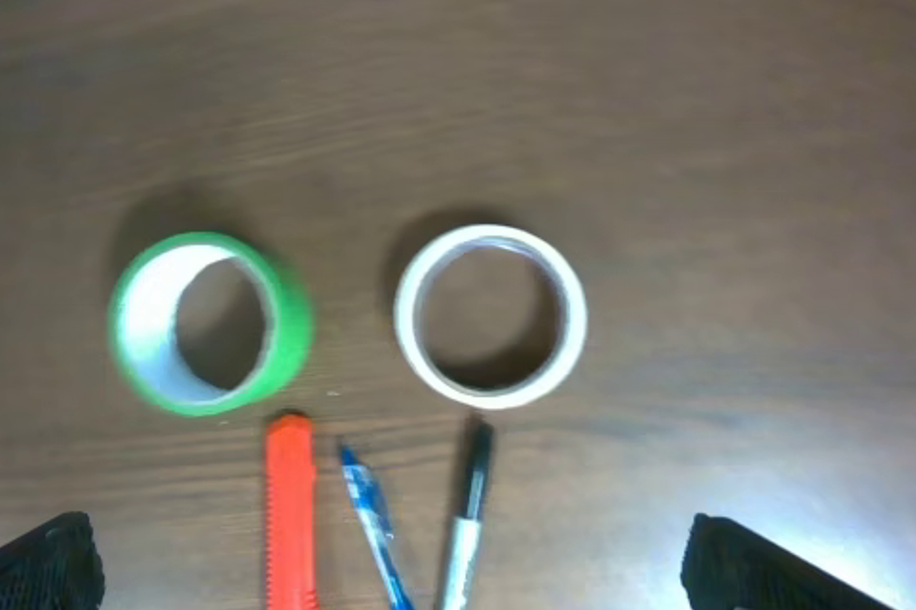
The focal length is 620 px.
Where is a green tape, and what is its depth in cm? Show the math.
Pixel: (156, 280)
Edges: (180, 236), (237, 405)
Span in pixels = √((237 - 180)² + (405 - 236)²) = 178 px
Physical span ≈ 8.7 cm
Distance = focal length · physical span / span in pixels = 620 · 8.7 / 178 = 30.3 cm
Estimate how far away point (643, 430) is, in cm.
32.1
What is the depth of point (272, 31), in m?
0.351
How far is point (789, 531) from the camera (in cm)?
31.1
